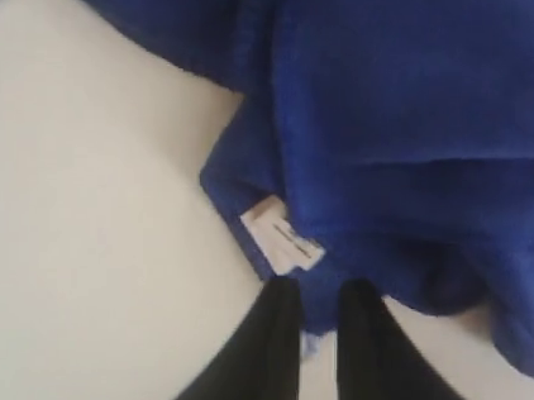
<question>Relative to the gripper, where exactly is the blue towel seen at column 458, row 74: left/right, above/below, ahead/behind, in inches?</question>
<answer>right: 1.5 inches, up: 1.4 inches, forward: 2.2 inches</answer>
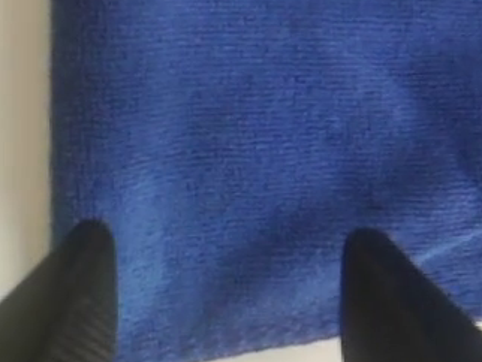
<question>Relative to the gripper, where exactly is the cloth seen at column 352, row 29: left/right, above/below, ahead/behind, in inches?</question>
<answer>right: 1.0 inches, up: 1.2 inches, forward: 1.6 inches</answer>
